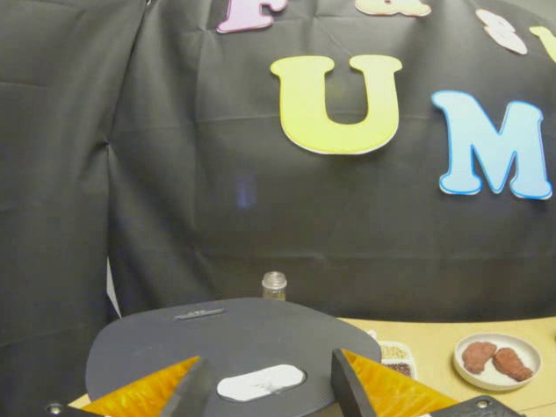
Distance from camera: which is greater, the point at (191, 149) or the point at (507, 211)?
the point at (191, 149)
Quick one: depth of the point at (357, 32)?
0.651 m
distance from camera to the point at (392, 304)?
0.656 m
Depth of the point at (117, 206) from the viewer?
0.793 m
Let me know the depth of the point at (494, 205).
0.570 m
Estimate the camera's range to the point at (100, 201).
0.753 m
